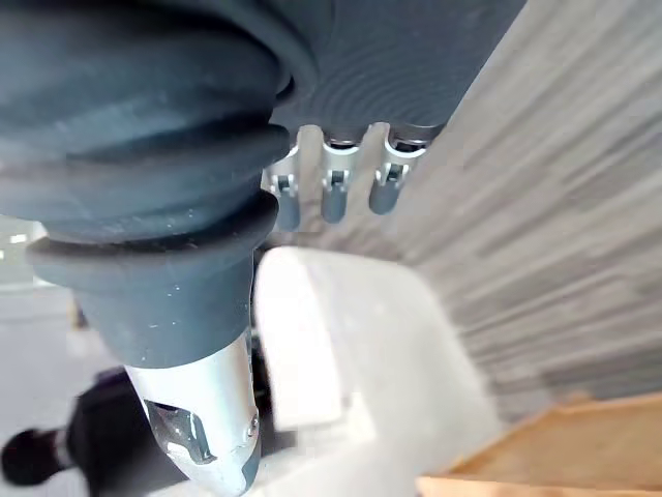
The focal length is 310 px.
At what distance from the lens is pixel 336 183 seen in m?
0.169

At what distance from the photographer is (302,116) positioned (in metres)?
0.092

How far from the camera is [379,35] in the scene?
0.064 meters

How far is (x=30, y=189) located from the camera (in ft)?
0.130

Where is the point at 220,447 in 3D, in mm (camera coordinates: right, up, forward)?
(-22, -42, 69)

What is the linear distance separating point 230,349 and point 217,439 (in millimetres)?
21

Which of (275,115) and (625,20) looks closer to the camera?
(275,115)

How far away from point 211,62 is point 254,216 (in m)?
0.027

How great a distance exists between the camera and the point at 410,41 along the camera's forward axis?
0.216 ft

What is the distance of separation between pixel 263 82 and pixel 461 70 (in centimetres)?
5.3

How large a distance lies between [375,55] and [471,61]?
0.91 inches

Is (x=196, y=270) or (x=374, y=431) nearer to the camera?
(x=196, y=270)

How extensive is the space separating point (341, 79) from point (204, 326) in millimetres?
65

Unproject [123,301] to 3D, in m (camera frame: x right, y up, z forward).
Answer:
(-0.032, -0.007, 0.051)

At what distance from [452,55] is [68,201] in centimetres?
7.9

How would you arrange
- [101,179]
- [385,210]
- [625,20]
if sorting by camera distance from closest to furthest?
[101,179] < [385,210] < [625,20]

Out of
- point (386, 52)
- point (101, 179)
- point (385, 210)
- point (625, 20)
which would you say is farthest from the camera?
point (625, 20)

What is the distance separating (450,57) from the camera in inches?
2.78

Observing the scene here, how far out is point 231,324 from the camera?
0.063 meters

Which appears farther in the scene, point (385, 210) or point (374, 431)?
point (374, 431)

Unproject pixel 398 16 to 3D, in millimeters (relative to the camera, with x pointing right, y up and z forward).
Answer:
(15, 47, 60)

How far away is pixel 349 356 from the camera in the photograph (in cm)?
68.0

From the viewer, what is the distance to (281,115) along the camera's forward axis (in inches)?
3.46
